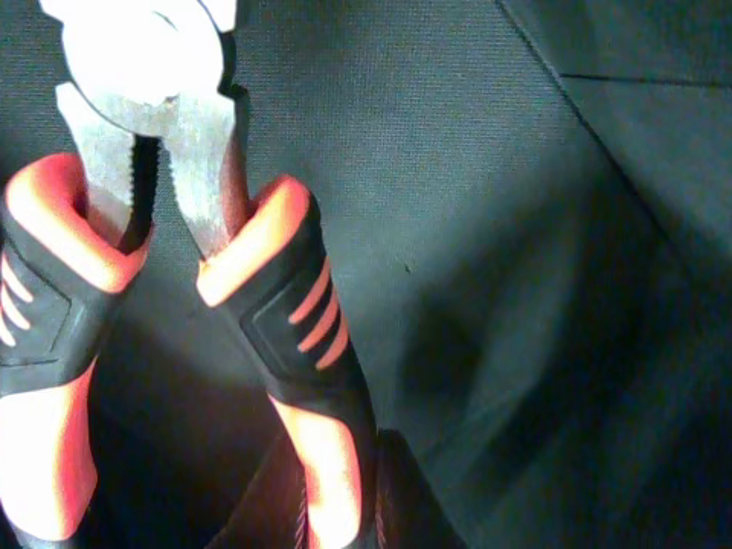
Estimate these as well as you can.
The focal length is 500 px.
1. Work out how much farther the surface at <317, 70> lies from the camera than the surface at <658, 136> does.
0.022 m
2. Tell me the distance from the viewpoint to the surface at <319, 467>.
0.077 m
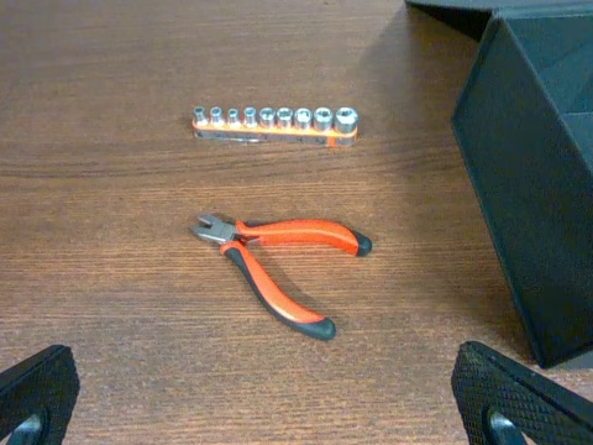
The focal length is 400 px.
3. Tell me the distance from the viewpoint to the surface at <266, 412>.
0.200 m
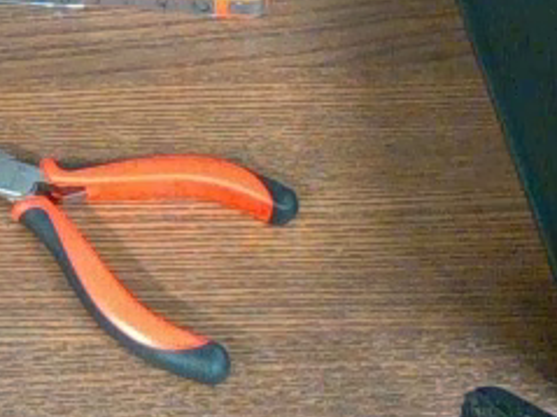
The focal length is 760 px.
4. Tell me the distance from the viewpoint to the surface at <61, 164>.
0.251 m
